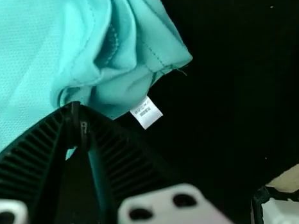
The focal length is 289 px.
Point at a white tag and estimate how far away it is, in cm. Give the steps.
Position in the image: (146, 111)
Opposite edges: (137, 120), (155, 105)
Apparent size = √((155 - 137)² + (120 - 105)²) = 23 px
Actual size ≈ 1.5 cm
Distance from the camera = focal length × actual size / apparent size = 289 × 1.5 / 23 = 18.8 cm
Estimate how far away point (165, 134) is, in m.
0.185
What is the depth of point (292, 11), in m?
0.160
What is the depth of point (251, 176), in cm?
19.1
